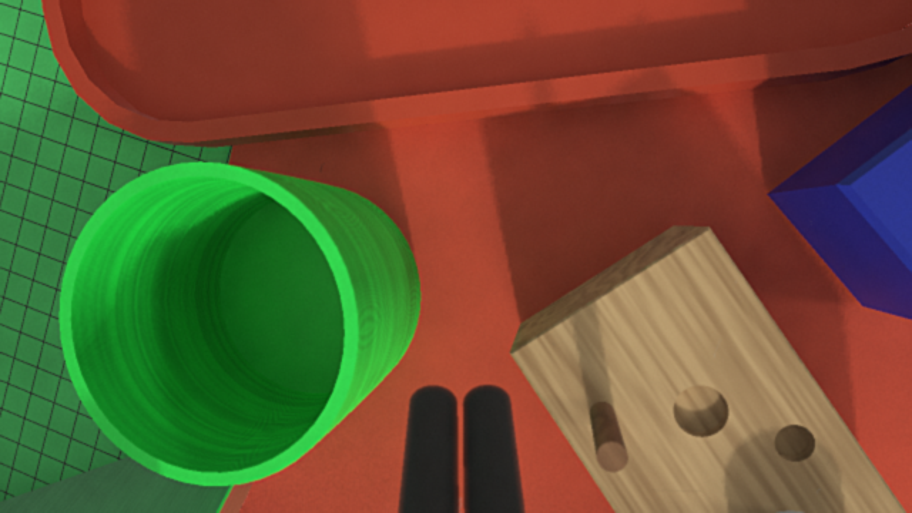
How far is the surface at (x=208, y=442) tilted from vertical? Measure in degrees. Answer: 0
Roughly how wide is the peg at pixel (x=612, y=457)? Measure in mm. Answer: 6
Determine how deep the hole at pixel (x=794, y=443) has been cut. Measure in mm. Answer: 4
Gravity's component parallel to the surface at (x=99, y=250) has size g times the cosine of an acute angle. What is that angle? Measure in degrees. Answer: 0
